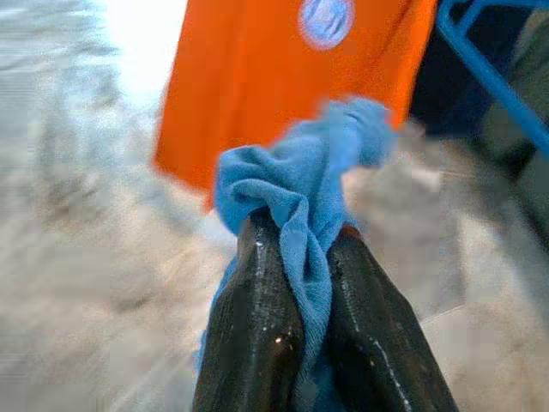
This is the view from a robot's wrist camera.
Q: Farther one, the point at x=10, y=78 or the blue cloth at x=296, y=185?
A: I'd go with the point at x=10, y=78.
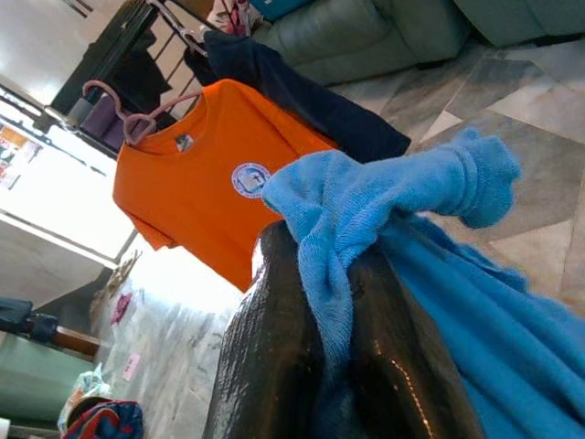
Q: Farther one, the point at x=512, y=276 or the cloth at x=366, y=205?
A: I'd go with the point at x=512, y=276.
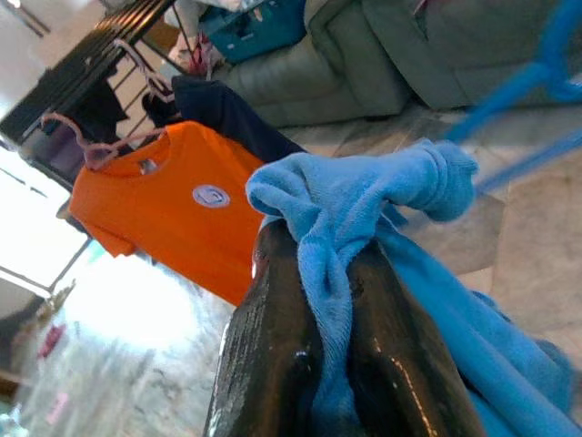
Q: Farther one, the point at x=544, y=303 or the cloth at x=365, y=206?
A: I'd go with the point at x=544, y=303.
